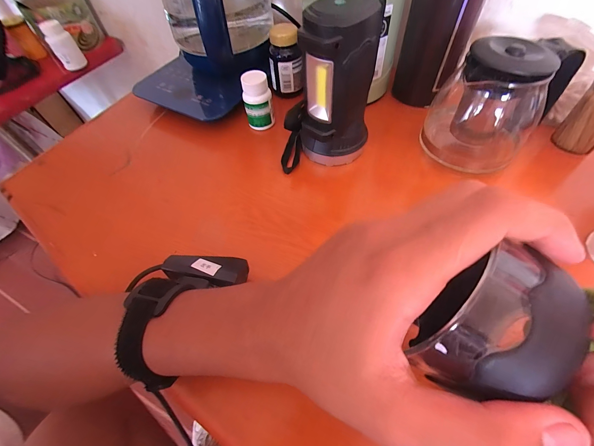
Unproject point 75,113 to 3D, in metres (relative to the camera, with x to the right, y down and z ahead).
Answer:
(-0.924, -0.453, 1.159)

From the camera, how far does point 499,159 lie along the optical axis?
1.050ft

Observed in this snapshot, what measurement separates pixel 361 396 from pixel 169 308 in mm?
133

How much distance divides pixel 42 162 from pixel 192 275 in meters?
0.307

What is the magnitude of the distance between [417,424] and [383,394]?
0.048 feet

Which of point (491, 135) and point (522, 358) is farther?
point (491, 135)

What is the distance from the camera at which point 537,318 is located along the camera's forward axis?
3.82 inches

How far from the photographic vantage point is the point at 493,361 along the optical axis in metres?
0.099

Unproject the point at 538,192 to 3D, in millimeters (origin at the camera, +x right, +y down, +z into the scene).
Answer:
(337, -42, 391)

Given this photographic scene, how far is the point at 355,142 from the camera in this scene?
1.102ft

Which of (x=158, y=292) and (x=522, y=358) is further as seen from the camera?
(x=158, y=292)

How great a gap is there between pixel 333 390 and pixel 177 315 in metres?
0.110

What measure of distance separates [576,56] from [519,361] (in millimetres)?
342

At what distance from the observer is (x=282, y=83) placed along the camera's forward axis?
42.2cm

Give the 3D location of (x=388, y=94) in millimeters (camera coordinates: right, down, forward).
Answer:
(142, -201, 435)

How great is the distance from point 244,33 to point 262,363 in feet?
1.389

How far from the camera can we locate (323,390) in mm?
124

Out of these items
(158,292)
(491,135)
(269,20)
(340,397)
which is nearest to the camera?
(340,397)

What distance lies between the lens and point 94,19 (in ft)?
2.226

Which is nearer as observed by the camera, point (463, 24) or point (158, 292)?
point (158, 292)

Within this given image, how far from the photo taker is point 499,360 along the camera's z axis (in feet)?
0.322

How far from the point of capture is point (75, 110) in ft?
3.740

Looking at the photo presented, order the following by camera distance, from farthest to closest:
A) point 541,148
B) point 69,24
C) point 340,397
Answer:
point 69,24 → point 541,148 → point 340,397
